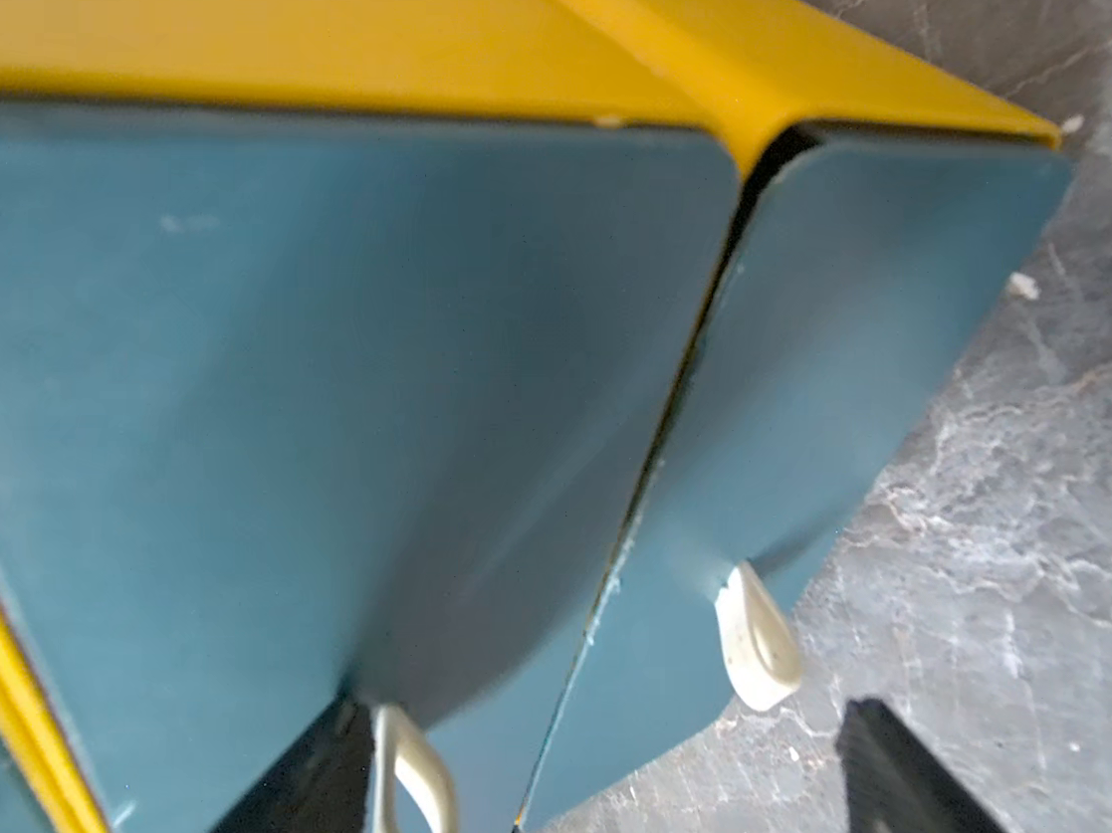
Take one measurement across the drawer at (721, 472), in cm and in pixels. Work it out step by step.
Real size ≈ 12.6 cm
Endpoints: (553, 728), (945, 133)
Size in pixels = √((945 − 553)² + (728 − 133)²) = 713 px
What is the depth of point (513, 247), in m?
0.065
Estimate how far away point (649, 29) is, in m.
0.093
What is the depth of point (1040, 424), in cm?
12.4
